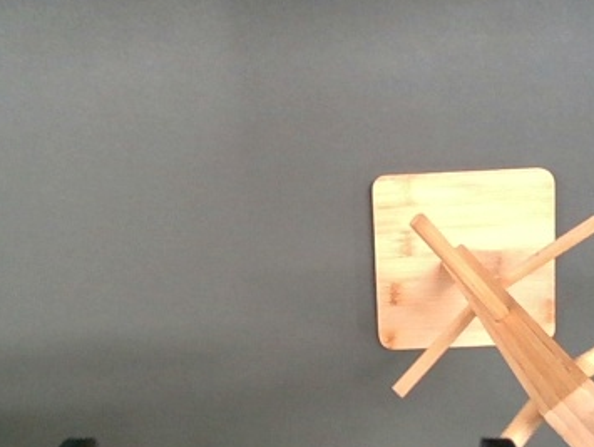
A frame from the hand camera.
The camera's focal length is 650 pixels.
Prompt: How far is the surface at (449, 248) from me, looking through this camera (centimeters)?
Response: 34.0 cm

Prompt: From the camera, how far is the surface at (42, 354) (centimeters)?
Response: 63.8 cm

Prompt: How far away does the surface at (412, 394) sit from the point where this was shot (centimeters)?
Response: 61.2 cm

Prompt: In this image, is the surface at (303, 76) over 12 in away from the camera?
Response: Yep

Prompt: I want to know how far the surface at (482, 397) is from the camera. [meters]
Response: 0.607 m

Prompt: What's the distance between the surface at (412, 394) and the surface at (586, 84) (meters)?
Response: 0.324 m

